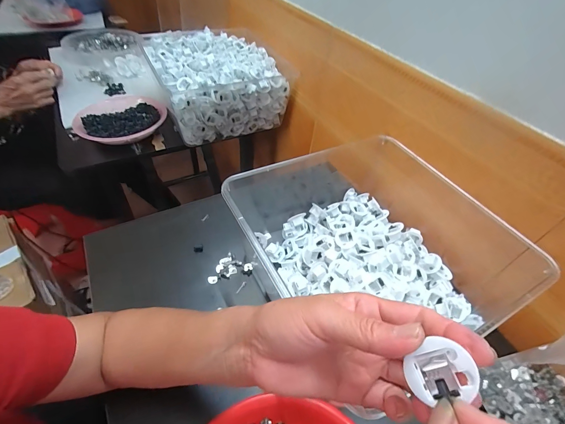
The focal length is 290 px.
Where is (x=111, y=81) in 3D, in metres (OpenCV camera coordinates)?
(-0.471, -0.358, 0.797)

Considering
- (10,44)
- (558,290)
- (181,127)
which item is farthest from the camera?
(10,44)

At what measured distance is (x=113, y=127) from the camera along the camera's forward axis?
66.1 centimetres

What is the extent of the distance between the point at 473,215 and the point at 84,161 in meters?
0.732

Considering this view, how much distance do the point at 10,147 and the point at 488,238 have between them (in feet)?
3.815

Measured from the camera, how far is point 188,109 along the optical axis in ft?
1.932

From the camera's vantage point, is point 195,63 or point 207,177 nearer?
point 195,63

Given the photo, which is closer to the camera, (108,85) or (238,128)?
(238,128)

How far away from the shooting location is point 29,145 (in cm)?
85.1

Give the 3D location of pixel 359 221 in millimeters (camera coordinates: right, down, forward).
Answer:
(134, 16, 508)

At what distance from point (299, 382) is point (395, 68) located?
0.434 meters

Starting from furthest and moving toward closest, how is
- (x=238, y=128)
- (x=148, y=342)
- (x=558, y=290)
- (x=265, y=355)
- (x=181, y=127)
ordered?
(x=238, y=128) > (x=181, y=127) > (x=558, y=290) > (x=148, y=342) > (x=265, y=355)

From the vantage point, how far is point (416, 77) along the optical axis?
0.408 meters

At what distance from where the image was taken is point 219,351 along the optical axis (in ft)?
0.710

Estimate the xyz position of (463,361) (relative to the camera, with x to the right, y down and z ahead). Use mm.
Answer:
(90, 74, 144)

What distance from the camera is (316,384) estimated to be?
0.631 feet

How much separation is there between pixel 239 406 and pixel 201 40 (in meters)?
0.691

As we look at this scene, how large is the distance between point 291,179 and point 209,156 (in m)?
0.331

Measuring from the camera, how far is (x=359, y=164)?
0.527 meters

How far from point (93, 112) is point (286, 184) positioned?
19.44 inches

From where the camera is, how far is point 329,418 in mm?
322

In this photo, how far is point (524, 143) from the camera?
330 millimetres
